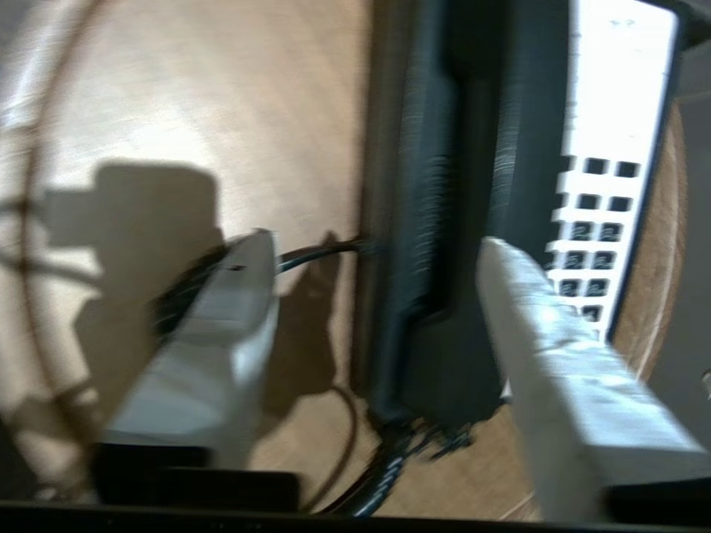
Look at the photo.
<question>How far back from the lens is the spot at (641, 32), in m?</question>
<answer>It's roughly 0.232 metres from the lens.</answer>
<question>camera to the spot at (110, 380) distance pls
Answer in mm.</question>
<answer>The camera is 209 millimetres from the spot at (110, 380).</answer>
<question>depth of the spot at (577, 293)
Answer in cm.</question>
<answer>25.5 centimetres from the camera.</answer>
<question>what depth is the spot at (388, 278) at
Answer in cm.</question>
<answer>About 21.8 centimetres from the camera.</answer>
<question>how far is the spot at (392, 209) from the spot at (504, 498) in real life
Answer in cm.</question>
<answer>It's about 23.5 centimetres.</answer>
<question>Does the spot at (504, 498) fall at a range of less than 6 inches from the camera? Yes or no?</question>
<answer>No.</answer>
